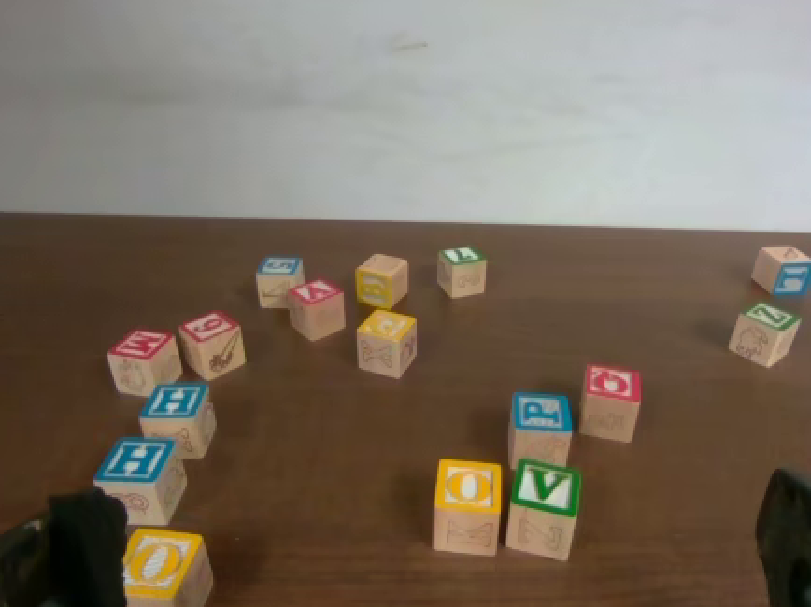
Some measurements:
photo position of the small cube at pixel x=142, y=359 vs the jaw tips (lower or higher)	higher
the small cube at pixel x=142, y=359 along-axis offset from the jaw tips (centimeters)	23.9
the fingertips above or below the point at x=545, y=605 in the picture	above
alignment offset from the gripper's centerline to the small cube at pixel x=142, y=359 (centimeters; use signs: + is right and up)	[-16.7, -11.7]
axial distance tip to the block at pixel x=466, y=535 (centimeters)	13.2
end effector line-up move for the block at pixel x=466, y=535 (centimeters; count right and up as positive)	[+2.0, -14.5]
